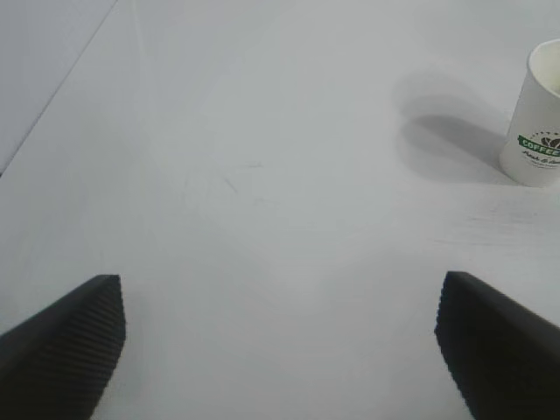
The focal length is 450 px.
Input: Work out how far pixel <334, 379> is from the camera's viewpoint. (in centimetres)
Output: 34.7
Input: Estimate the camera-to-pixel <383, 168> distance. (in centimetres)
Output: 46.0
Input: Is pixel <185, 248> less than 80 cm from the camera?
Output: Yes.
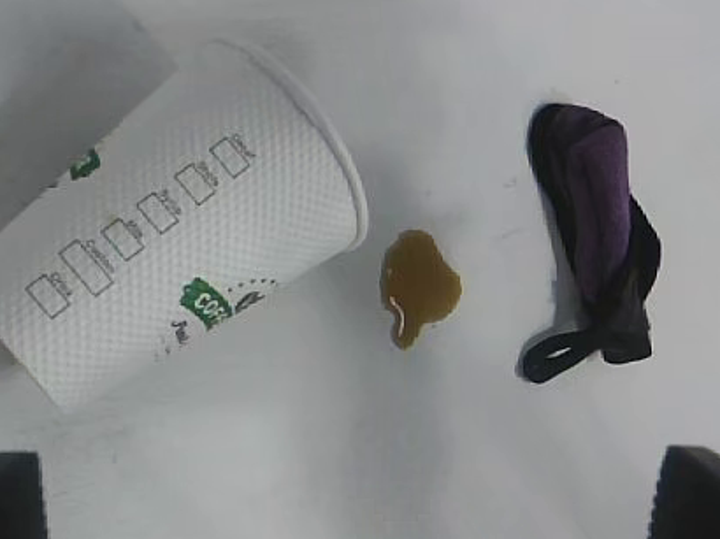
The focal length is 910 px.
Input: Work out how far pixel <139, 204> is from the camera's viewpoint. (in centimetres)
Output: 26.5
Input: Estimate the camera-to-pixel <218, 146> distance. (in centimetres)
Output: 27.3
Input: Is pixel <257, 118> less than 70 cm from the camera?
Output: Yes.
